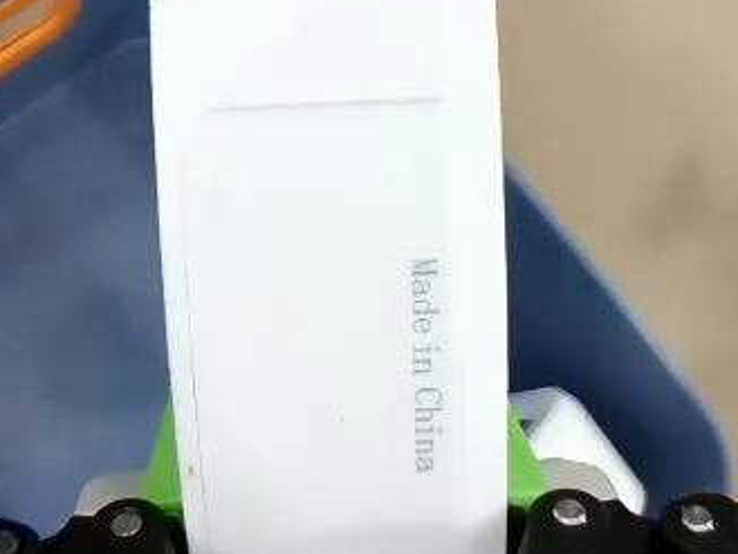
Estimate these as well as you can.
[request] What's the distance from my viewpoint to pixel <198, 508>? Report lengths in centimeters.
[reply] Approximately 10.5 cm.
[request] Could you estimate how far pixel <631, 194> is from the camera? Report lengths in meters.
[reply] Approximately 0.399 m.
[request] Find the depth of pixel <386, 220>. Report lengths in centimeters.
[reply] Approximately 10.0 cm.
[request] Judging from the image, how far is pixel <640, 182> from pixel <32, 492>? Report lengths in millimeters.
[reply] Approximately 319 mm.
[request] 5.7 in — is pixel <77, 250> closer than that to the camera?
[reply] No.
